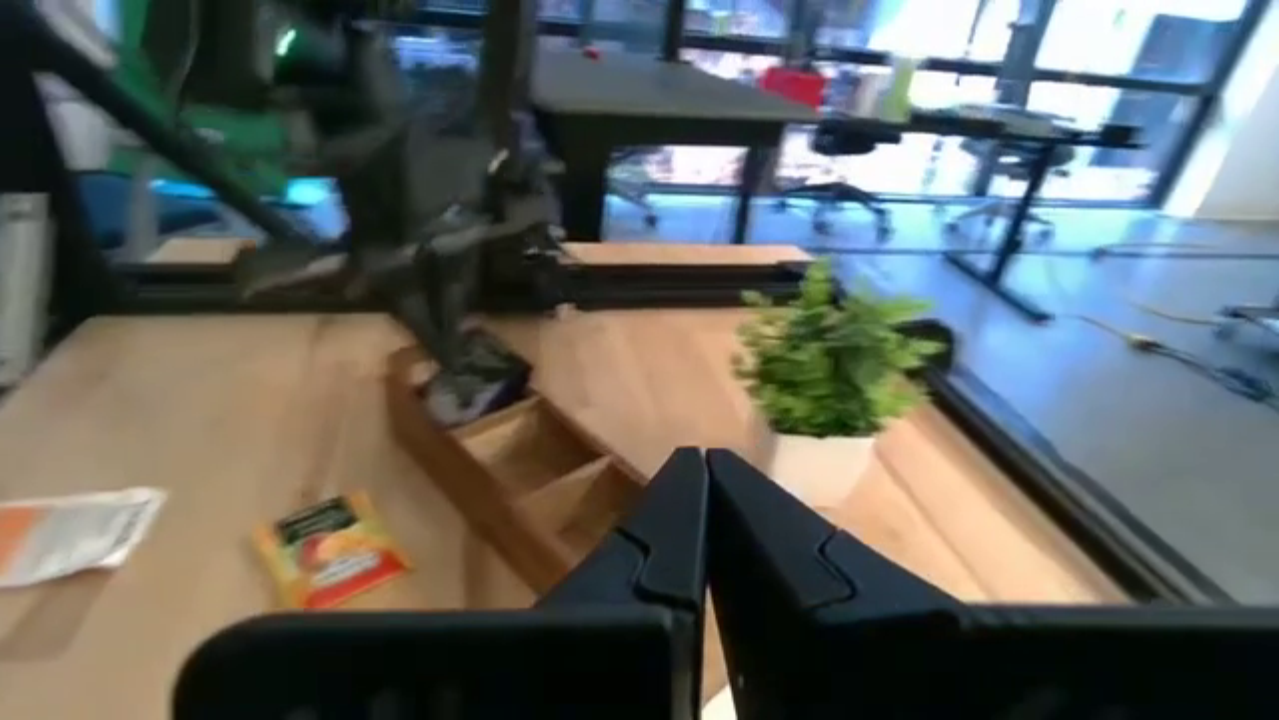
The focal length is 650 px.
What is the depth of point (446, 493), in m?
0.42
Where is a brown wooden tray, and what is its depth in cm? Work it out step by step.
Location: (566, 483)
Edge pixels: (447, 495), (545, 398)
Span in the image = sqrt((545 - 447)**2 + (495 - 398)**2) = 138 px
Physical span ~ 8.8 cm
Depth = focal length * physical span / span in the image = 650 * 8.8 / 138 = 41.4 cm
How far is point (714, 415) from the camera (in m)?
0.54
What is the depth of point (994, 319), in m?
2.92
